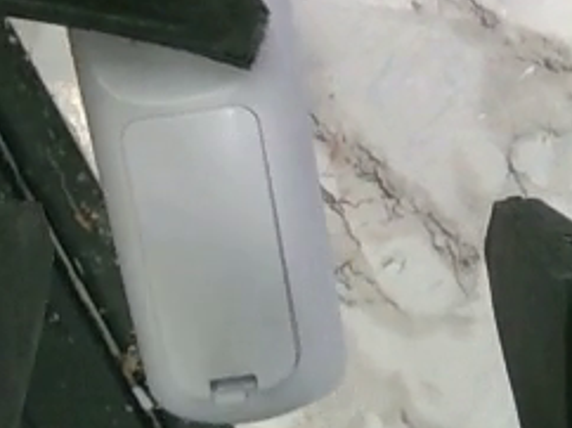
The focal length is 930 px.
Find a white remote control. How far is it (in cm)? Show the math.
Position in the image: (199, 140)
Edges: (83, 101), (298, 65)
Apparent span = sqrt((298 - 83)^2 + (101 - 65)^2) = 218 px
True span ≈ 4.3 cm
Depth = focal length * true span / apparent span = 930 * 4.3 / 218 = 18.3 cm
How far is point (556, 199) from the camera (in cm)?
36.5
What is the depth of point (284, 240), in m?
0.188
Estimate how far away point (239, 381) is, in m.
0.191
